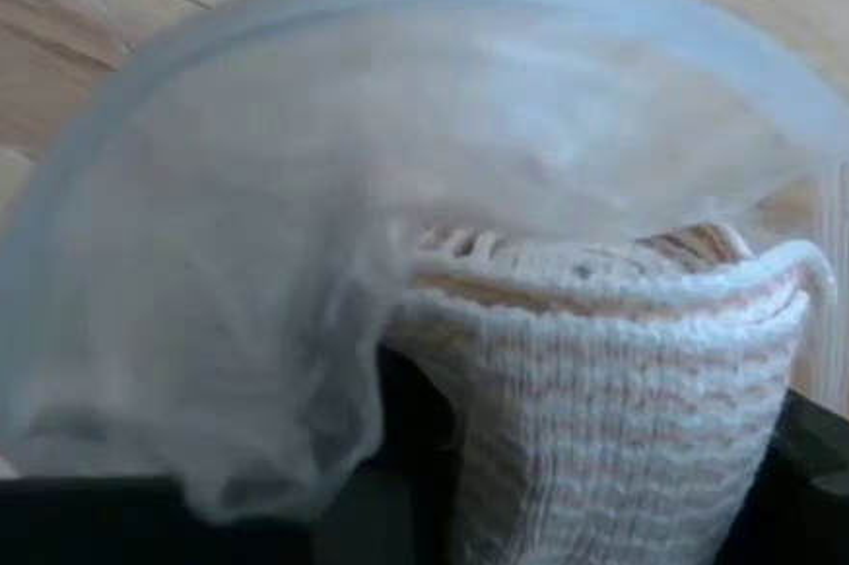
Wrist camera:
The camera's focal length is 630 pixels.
the bandage seen at (622, 395) distance from fingertips - 4.7 centimetres
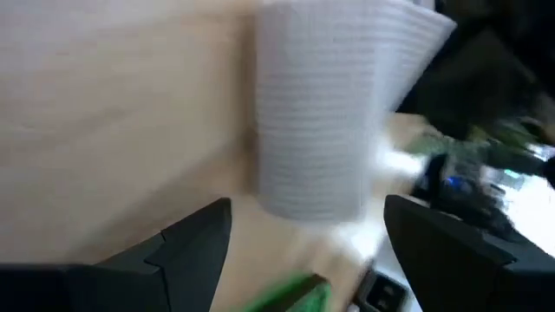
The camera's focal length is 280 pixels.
the roll seen at (312, 113) distance from fingertips - 3.7 centimetres
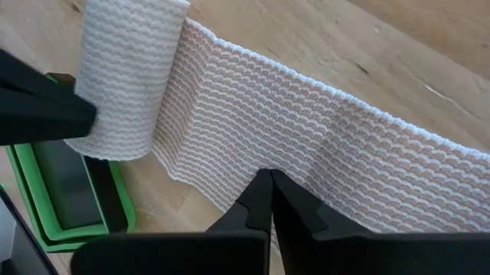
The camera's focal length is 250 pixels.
the roll distance from fingertips - 7.5 centimetres
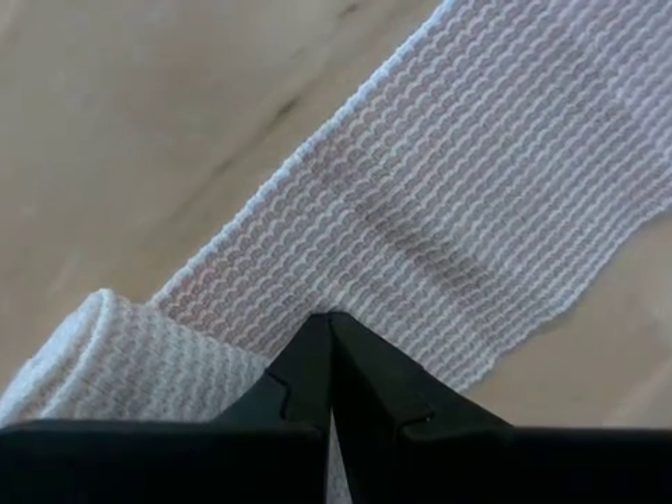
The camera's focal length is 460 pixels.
the flat strip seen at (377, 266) distance from fingertips - 2.6 centimetres
